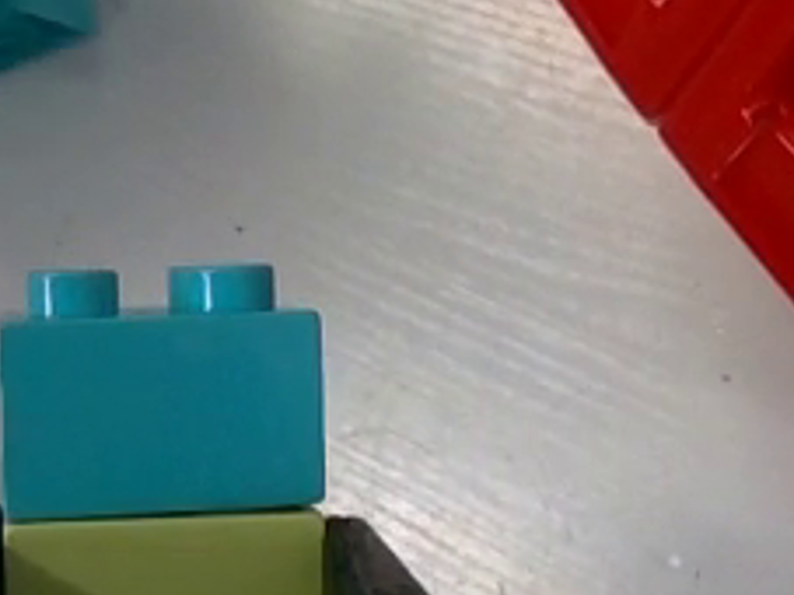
Say someone nudges the small teal brick @ (190, 404) straight toward the middle of the picture. Would it slide left or right? Answer: Right.
If you ran np.fliplr on the photo, which side would the small teal brick @ (190, 404) appear on, left or right? Answer: Right.
